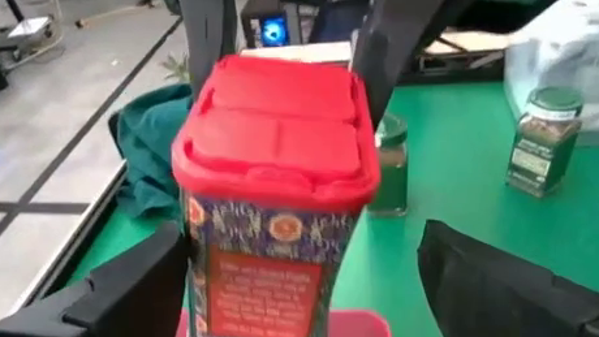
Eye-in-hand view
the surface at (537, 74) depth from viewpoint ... 49.8 centimetres.
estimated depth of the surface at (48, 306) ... 6.0 centimetres.
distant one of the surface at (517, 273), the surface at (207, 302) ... The surface at (207, 302).
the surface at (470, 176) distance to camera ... 51.1 centimetres.
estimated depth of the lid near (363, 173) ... 9.5 centimetres.
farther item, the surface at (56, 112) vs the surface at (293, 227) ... The surface at (56, 112).
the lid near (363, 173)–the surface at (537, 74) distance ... 48.7 centimetres.
